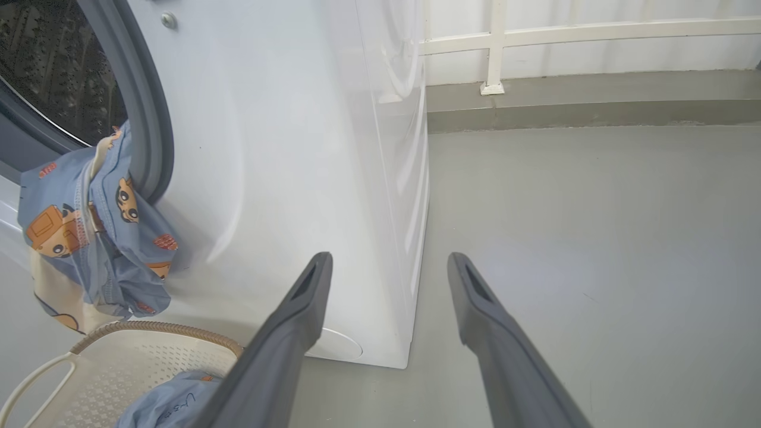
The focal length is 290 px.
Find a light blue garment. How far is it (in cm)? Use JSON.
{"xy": [96, 230], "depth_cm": 25.5}
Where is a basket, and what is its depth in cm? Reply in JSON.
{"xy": [131, 355], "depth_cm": 40.7}
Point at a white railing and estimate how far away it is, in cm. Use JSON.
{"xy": [685, 28], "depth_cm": 68.6}
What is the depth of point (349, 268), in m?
0.248
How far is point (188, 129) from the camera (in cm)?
20.2
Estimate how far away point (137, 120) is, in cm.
20.2
